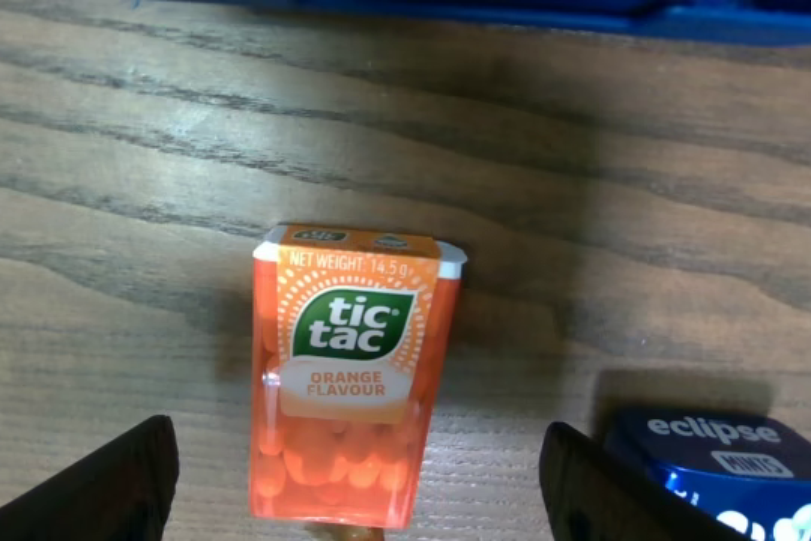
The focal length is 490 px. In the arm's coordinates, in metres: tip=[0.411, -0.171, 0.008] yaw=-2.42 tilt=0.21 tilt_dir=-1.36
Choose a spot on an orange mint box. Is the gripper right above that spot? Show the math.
Orange mint box: pixel (347, 382)
Where the gripper would land: (349, 442)
Offset right in the picture ≈ 0.000 m
Offset up in the picture ≈ 0.015 m
Picture right, in the arm's axes = (cos(yaw), sin(yaw)) = (cos(-2.42), sin(-2.42)) = (-0.751, -0.661)
Picture up, in the arm's axes = (-sin(yaw), cos(yaw)) = (0.661, -0.751)
Move = offset right × picture right + offset up × picture up = 0.000 × (-0.751, -0.661) + 0.015 × (0.661, -0.751) = (0.010, -0.011) m
New position = tip + move = (0.411, -0.171) + (0.010, -0.011) = (0.421, -0.182) m
Length of the move = √(0.010² + (-0.011)²) = 0.015 m
Lined up (within 0.02 m)? 0.015 < 0.02, so yes
